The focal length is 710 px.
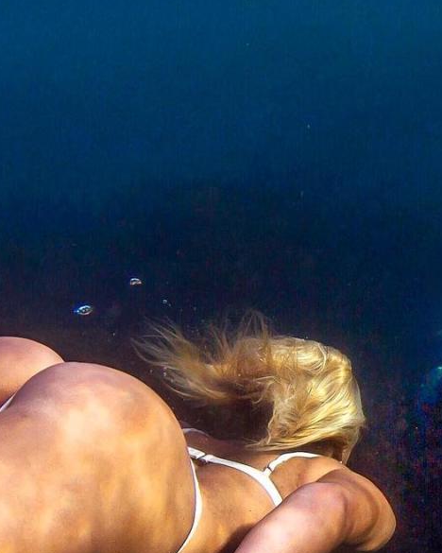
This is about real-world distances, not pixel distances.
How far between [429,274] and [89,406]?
13613mm

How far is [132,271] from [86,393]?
443 inches

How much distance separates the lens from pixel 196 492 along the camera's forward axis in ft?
11.3

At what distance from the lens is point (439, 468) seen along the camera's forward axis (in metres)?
7.19

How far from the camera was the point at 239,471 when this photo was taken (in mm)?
3949

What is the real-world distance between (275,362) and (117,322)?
303 inches

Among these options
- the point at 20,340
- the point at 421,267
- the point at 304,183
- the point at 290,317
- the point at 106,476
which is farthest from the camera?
the point at 304,183

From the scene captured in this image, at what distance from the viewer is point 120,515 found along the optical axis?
2859 mm

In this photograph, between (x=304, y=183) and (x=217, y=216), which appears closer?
(x=217, y=216)

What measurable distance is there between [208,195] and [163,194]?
1785mm

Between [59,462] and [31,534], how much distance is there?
26 centimetres

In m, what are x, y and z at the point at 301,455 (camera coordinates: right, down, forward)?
(0.48, 1.04, 4.15)

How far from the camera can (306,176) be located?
24.1m

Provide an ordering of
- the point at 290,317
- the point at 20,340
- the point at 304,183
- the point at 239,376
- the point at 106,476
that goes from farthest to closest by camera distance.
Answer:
the point at 304,183 → the point at 290,317 → the point at 239,376 → the point at 20,340 → the point at 106,476

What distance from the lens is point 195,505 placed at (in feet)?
11.1

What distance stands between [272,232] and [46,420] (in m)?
13.8

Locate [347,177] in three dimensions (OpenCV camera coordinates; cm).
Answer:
(442, -347, 2467)

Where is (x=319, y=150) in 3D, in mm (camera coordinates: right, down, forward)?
(4534, -5744, 32316)

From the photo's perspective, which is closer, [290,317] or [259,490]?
[259,490]

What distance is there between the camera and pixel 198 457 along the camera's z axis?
4.04 m

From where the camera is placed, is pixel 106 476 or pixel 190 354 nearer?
pixel 106 476

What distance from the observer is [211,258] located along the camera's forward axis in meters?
14.4

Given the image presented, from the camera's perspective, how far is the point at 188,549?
3.45 metres
